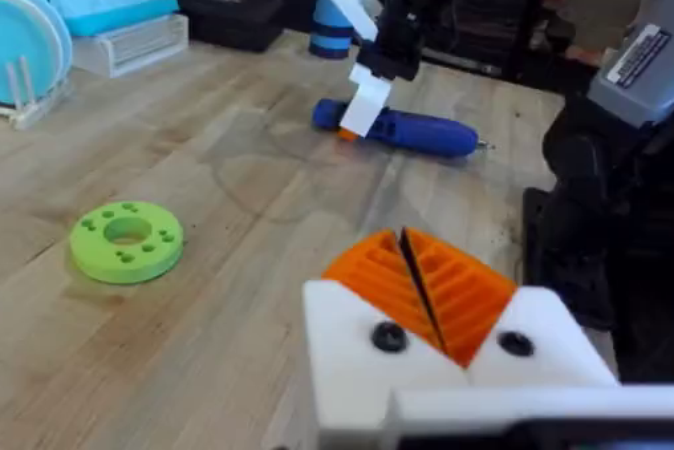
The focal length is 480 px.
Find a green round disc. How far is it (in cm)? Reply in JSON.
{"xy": [125, 239], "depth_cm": 41.0}
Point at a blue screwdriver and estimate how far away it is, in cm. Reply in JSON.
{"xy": [431, 136], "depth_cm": 59.9}
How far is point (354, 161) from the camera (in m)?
0.575
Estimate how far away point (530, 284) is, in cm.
41.9
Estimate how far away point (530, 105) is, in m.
0.791
